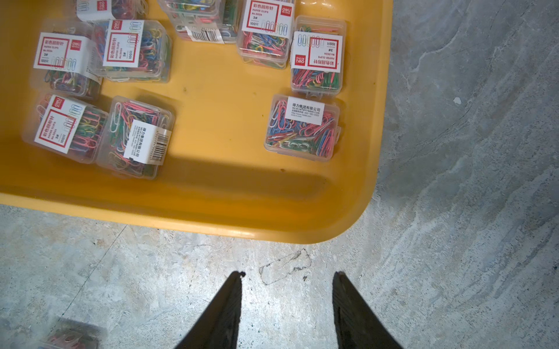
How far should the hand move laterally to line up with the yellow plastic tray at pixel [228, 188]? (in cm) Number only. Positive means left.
+6.2

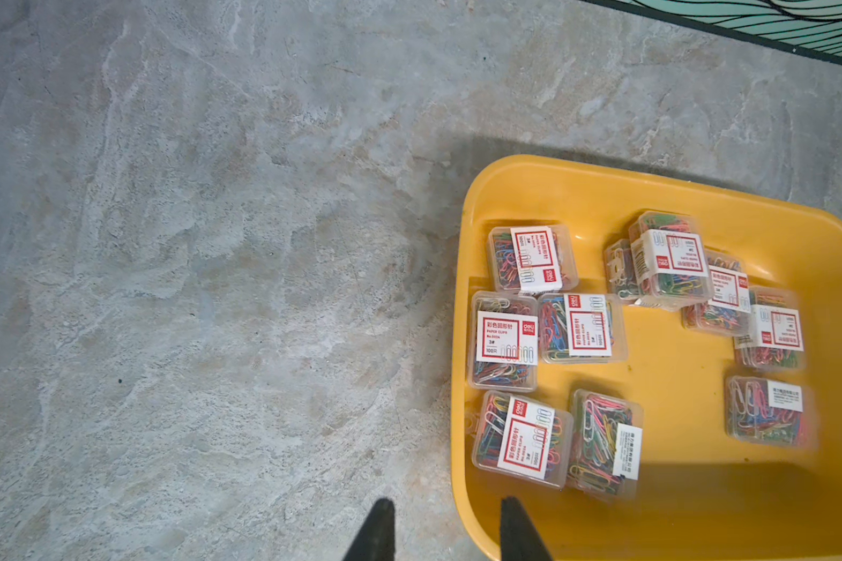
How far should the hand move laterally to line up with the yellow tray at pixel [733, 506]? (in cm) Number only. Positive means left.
-24.6

